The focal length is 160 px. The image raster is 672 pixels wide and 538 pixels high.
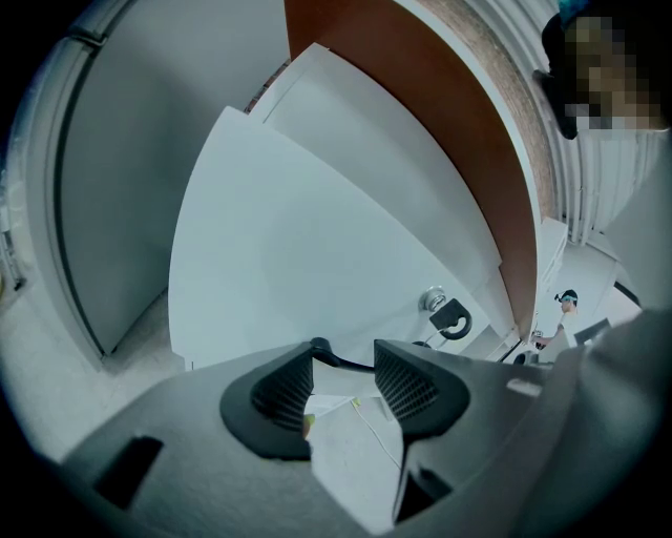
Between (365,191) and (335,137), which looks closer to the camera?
(335,137)

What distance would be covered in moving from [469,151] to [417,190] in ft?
0.172

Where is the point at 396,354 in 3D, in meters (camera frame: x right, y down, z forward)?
(0.027, 0.044, 0.070)

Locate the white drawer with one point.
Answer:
(316, 253)

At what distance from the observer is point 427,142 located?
0.097 m

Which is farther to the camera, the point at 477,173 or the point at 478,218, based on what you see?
the point at 478,218

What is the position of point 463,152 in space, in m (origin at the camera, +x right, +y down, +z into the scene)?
(0.094, -0.088, 0.089)

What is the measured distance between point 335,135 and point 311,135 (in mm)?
16

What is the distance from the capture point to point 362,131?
9.0 cm

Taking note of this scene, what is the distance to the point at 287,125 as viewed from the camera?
80 mm

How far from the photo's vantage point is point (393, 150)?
9.9 centimetres

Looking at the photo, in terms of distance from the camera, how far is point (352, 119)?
8.4 cm

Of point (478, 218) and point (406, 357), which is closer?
point (406, 357)

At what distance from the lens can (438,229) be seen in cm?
13.6

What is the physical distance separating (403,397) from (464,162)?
0.171 meters

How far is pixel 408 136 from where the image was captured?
9.4 cm

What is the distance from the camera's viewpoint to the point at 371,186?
0.359 ft

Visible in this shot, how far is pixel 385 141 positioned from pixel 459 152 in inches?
2.43
